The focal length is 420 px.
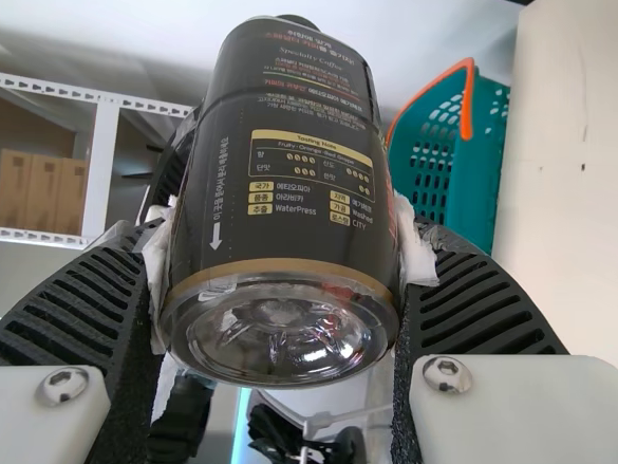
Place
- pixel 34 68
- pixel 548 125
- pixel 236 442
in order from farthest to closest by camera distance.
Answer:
1. pixel 236 442
2. pixel 34 68
3. pixel 548 125

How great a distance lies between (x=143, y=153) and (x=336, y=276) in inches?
52.50

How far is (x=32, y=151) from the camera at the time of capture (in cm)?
141.5

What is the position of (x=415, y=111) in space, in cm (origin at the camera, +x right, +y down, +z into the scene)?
(19.2, -21.7, 73.8)

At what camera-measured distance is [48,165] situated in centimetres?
105.3

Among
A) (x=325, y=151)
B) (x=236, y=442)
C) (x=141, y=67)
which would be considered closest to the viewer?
(x=325, y=151)

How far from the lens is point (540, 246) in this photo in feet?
1.466

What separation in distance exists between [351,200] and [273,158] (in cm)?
2.0

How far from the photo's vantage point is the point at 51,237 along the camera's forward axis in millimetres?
1026

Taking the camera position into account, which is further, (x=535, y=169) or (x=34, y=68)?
(x=34, y=68)

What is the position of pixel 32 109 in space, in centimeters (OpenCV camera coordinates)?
(-94.0, -41.7, 140.5)

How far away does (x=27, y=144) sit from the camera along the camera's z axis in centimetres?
139.3

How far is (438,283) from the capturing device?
0.296 feet

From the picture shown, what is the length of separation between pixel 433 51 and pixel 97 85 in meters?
1.057

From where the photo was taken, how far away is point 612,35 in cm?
38.3

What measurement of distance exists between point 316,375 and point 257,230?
0.158 feet

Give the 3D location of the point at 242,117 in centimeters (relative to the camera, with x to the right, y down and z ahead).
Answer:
(-1.7, -2.8, 10.3)

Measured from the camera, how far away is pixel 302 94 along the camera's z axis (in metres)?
0.108

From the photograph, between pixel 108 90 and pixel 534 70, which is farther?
pixel 108 90

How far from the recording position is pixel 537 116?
0.473m

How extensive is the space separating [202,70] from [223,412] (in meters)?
1.886

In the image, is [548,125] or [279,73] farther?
[548,125]

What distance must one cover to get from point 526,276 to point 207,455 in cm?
219.0
